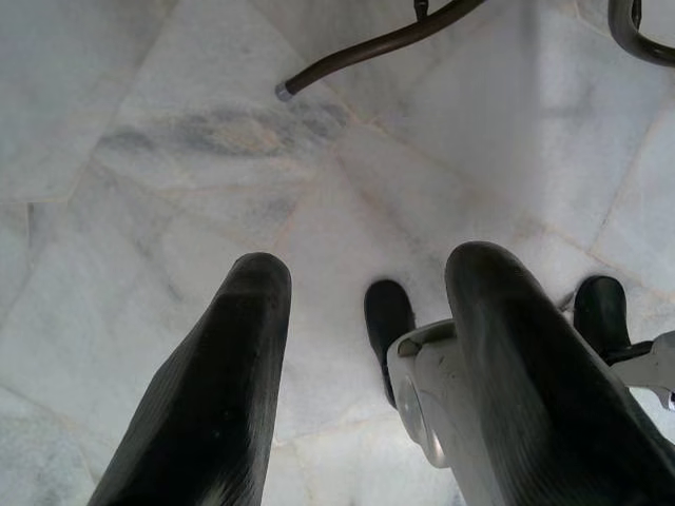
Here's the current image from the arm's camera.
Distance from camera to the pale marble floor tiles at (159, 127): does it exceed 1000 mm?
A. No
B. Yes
A
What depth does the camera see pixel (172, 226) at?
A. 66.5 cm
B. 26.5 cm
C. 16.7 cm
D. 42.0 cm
A
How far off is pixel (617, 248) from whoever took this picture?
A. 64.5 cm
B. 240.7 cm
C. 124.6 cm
A
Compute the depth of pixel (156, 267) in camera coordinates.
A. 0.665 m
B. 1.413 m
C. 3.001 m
A
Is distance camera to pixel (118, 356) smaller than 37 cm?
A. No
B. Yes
A
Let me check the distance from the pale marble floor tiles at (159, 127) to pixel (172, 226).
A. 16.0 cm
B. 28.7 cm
A
